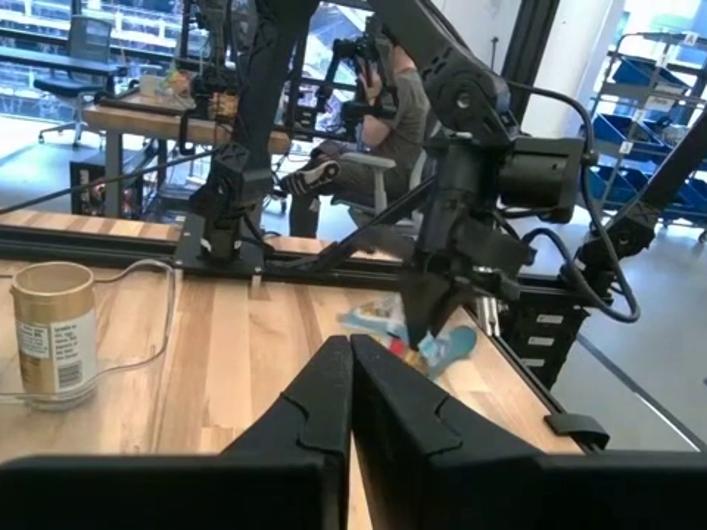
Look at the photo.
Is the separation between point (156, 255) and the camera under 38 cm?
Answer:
no
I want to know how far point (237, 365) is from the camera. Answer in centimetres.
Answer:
48.9 cm
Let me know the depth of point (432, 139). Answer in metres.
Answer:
0.491 m
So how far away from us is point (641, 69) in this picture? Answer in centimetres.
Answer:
387.3 cm
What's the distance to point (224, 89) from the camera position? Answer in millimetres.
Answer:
1853 mm
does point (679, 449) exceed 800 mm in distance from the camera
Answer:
yes
